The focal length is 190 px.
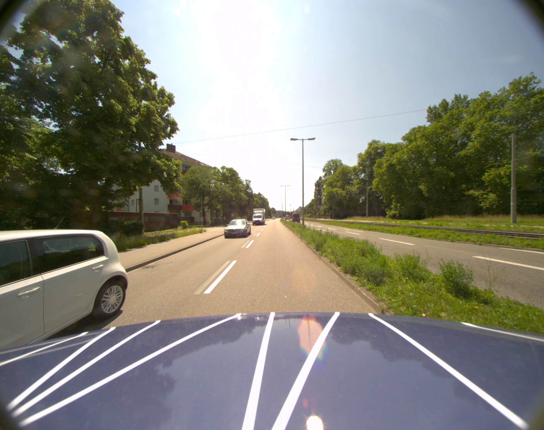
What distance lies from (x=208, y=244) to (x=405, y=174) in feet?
150

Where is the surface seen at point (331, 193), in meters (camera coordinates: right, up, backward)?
(20.78, 8.55, -67.83)

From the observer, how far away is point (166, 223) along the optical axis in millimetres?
25674

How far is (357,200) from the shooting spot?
60.5 meters

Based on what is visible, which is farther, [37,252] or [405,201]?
[405,201]

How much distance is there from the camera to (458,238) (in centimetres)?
1151

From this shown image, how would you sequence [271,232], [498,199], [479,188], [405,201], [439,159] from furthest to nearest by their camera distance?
[405,201], [439,159], [479,188], [498,199], [271,232]

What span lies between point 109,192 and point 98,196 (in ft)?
3.26

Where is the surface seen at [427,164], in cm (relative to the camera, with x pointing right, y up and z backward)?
(3290, 1115, -4068)

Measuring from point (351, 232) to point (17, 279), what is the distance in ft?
66.9

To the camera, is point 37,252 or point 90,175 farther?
point 90,175

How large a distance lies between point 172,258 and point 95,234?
8.09 metres

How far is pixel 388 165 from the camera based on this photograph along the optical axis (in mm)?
42069

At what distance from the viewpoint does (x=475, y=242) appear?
1039 centimetres

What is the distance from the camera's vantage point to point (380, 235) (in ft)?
54.6

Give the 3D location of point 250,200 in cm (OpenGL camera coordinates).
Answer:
(-708, 525, -6066)

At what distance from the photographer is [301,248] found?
9.84m

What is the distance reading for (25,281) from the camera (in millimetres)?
2254

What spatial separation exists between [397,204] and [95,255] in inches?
2084

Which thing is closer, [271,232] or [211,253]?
[211,253]

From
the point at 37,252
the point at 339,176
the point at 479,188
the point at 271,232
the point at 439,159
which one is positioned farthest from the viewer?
the point at 339,176

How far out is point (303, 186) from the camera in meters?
17.7

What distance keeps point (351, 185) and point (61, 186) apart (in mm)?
65207
